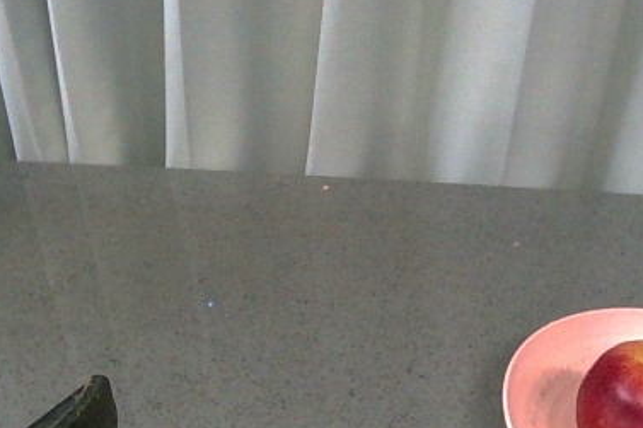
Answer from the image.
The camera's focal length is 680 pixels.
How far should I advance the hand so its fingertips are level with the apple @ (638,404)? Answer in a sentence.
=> In the pointing direction, the distance still to close between the jaws and the apple @ (638,404) is 19.1 centimetres.
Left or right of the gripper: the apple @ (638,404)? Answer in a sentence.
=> Compared with the jaws, the apple @ (638,404) is off to the right.
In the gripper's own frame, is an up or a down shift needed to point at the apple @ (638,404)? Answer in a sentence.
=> In gripper coordinates, pointing straight at the apple @ (638,404) requires the gripper to move down.
